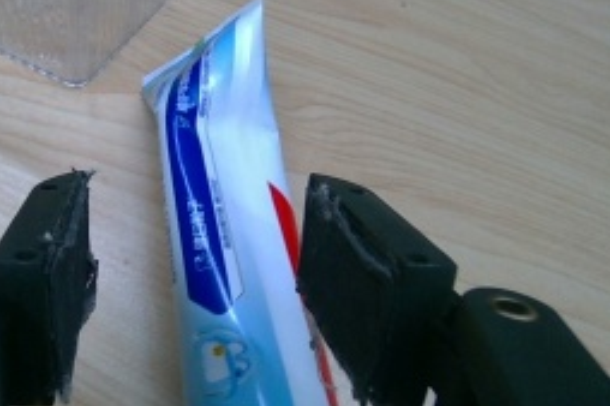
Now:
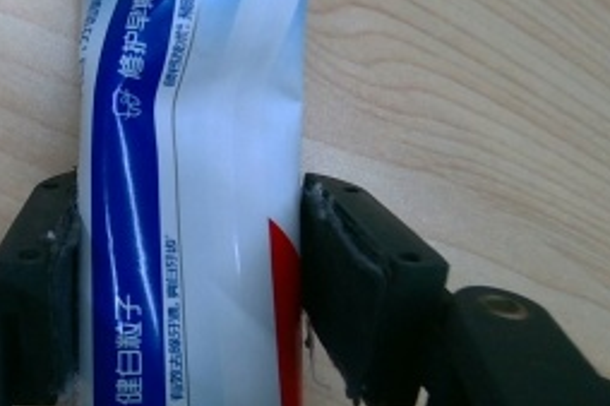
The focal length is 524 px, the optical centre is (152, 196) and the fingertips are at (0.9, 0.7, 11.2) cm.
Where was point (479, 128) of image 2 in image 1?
[411, 163]
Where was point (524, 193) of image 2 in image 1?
[455, 198]
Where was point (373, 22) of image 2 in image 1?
[326, 112]
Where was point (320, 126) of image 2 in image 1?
[305, 166]
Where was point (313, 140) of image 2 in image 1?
[301, 173]
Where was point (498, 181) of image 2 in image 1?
[433, 191]
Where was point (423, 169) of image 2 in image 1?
[379, 187]
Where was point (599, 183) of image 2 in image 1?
[508, 190]
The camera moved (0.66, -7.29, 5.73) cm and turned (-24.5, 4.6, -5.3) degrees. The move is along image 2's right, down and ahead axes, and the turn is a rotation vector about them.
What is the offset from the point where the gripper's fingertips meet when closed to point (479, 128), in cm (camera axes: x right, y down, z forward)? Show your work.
In image 1: (411, 163)
Lens distortion: small
Without the rotation = (411, 163) rotated by (24.5, -4.6, 5.3) degrees = (400, -51)
Disparity in y = -51 − 128 = -179 px
Pixels from centre = -51 − 196 = -247 px
Depth = (focal length × move down − pixels from centre × move ahead) ÷ disparity = (524 × (-7.29) − (-247) × 5.73) ÷ (-179) = (-3819.96 − (-1415.31)) ÷ (-179) = -2404.65 ÷ (-179) = 13.4 cm
Right of the camera = (x − centre x) × depth ÷ focal length = (479 − 152) × 13.4 ÷ 524 = 8.4 cm
Down from the camera = (y − centre y) × depth ÷ focal length = (128 − 196) × 13.4 ÷ 524 = -1.7 cm
From the fingertips = (right, down, depth) − fingertips = (8.4, -1.7, 13.4) − (0.9, 0.7, 11.2) = (7.5, -2.4, 2.2) cm
Between the fingers? no
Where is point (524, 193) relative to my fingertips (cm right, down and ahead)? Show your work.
In image 1: (455, 198)
Lens distortion: small
Without the rotation = (455, 198) rotated by (24.5, -4.6, 5.3) degrees = (432, -6)
Disparity in y = -6 − 193 = -199 px
Pixels from centre = -6 − 196 = -202 px
Depth = (focal length × move down − pixels from centre × move ahead) ÷ disparity = (524 × (-7.29) − (-202) × 5.73) ÷ (-199) = (-3819.96 − (-1157.46)) ÷ (-199) = -2662.5 ÷ (-199) = 13.4 cm
Right of the camera = (x − centre x) × depth ÷ focal length = (524 − 152) × 13.4 ÷ 524 = 9.5 cm
Down from the camera = (y − centre y) × depth ÷ focal length = (193 − 196) × 13.4 ÷ 524 = -0.1 cm
From the fingertips = (right, down, depth) − fingertips = (9.5, -0.1, 13.4) − (0.9, 0.7, 11.2) = (8.6, -0.8, 2.2) cm
Between the fingers? no
